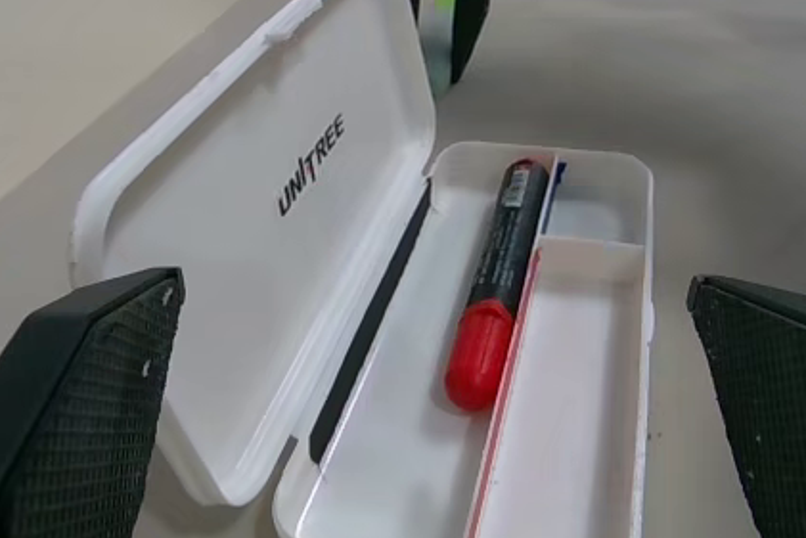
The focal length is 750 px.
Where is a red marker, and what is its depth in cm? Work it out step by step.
Pixel: (489, 293)
Opposite edges: (476, 279), (522, 291)
Apparent size = √((522 - 476)² + (291 - 279)²) = 48 px
True size ≈ 1.5 cm
Distance = focal length × true size / apparent size = 750 × 1.5 / 48 = 23.4 cm
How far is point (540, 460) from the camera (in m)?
0.189
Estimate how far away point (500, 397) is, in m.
0.195
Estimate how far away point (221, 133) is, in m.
0.164
